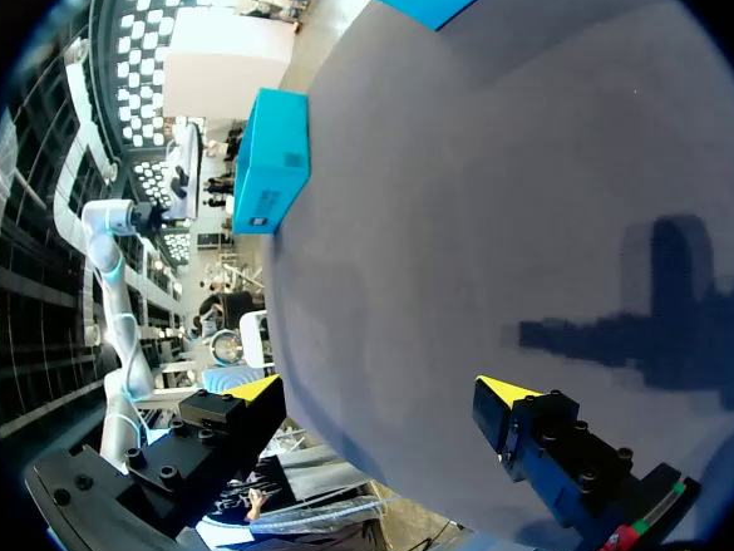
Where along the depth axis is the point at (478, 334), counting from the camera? 22.5cm
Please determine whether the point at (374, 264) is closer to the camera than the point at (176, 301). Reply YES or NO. YES
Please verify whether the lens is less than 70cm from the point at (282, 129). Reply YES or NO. YES
